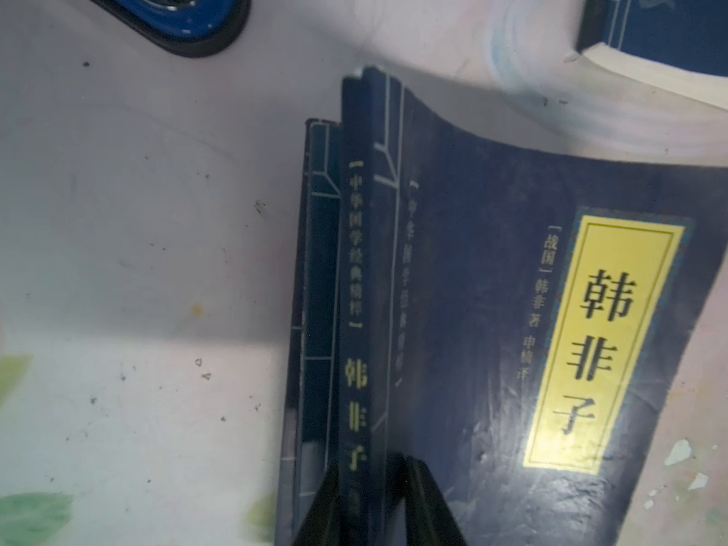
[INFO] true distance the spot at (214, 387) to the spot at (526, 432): 12.8 centimetres.
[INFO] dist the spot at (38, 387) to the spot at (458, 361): 16.0 centimetres.
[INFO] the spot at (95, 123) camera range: 11.2 centimetres.
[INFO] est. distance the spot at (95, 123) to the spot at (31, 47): 2.5 centimetres.
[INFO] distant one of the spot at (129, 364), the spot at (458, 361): The spot at (129, 364).
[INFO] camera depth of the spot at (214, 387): 13.1 centimetres.
